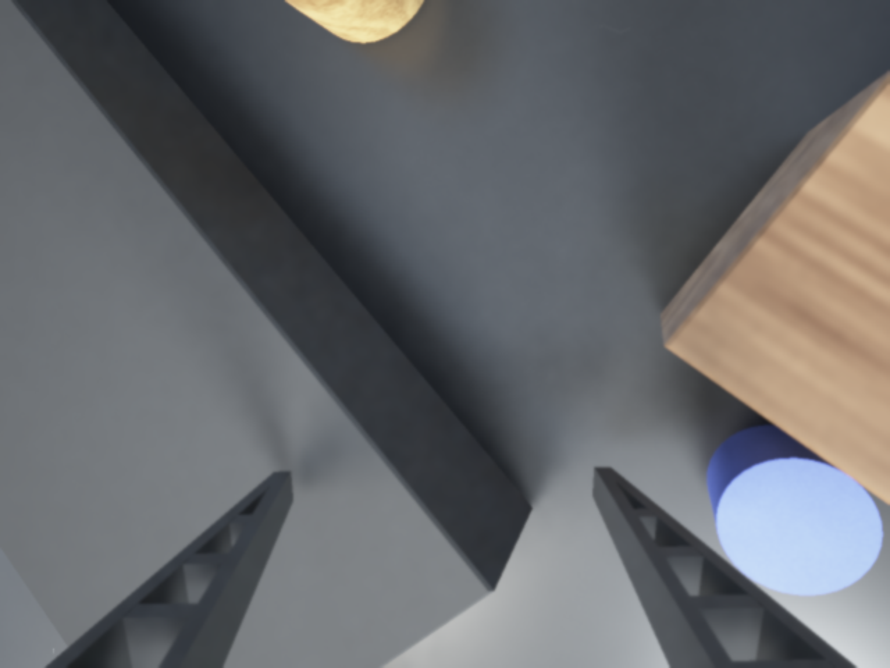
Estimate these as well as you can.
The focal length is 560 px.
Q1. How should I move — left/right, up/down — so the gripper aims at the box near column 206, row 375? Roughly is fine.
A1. left 6 centimeters, up 2 centimeters

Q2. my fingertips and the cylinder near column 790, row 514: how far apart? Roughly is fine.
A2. about 8 centimeters

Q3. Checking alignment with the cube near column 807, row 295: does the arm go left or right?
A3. right

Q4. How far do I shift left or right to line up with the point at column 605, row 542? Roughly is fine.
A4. right 5 centimeters

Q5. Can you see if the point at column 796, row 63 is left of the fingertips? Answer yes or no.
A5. no

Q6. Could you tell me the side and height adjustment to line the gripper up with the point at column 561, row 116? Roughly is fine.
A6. right 3 centimeters, up 9 centimeters

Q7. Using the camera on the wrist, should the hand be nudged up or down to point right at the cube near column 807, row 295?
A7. up

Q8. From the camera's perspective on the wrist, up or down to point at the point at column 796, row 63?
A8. up

